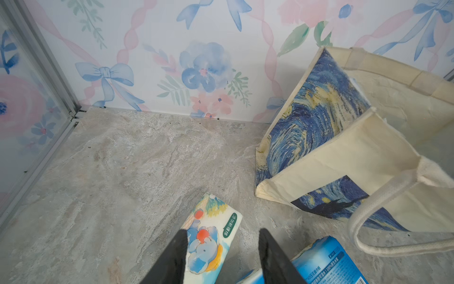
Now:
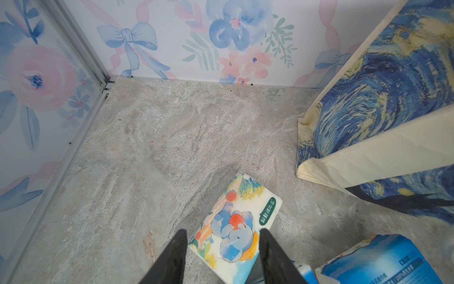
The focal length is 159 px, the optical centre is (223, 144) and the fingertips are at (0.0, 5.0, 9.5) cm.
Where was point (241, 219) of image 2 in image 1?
[207, 233]
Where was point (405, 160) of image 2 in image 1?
[319, 175]
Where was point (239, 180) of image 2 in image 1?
[206, 199]
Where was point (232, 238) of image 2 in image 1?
[199, 252]
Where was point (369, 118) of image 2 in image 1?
[298, 147]
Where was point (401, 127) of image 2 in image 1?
[313, 152]
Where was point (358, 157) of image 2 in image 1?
[294, 175]
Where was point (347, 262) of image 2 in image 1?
[295, 263]
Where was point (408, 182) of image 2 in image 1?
[326, 192]
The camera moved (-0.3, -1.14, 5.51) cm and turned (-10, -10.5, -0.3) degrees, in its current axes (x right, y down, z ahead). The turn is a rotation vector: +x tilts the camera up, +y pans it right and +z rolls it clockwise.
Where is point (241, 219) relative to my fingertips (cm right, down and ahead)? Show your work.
In image 1: (207, 233)
Lens distortion: small
Corrected for the turn = (207, 233) rotated by (10, 10.5, 0.3) degrees = (236, 199)
Disparity in y = 199 - 219 = -20 px
Pixels from centre = 199 - 144 = 55 px
Depth = (focal length * move down - pixels from centre * move ahead) / disparity = (159 * (-1.14) - 55 * 5.51) / (-20) = (-181.26 - 303.05) / (-20) = -484.31 / (-20) = 24.2 cm
Right of the camera ≈ 2.6 cm
Down from the camera ≈ 10.6 cm
Offset = (right, down, depth) - fingertips = (2.6, 10.6, 24.2) - (0.0, 5.0, 9.5) = (2.6, 5.6, 14.7) cm
Between the fingers? no
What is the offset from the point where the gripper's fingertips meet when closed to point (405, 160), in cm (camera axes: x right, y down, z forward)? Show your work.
In image 1: (319, 175)
Lens distortion: small
Corrected for the turn = (319, 175) rotated by (10, 10.5, 0.3) degrees = (361, 150)
Disparity in x = 361 - 405 = -44 px
Pixels from centre = 361 - 223 = 138 px
Depth = (focal length * move right - pixels from centre * move ahead) / disparity = (159 * (-0.3) - 138 * 5.51) / (-44) = (-47.7 - 760.38) / (-44) = -808.08 / (-44) = 18.4 cm
Right of the camera ≈ 21.1 cm
Down from the camera ≈ 1.7 cm
Offset = (right, down, depth) - fingertips = (21.1, 1.7, 18.4) - (0.0, 5.0, 9.5) = (21.1, -3.3, 8.9) cm
Between the fingers? no
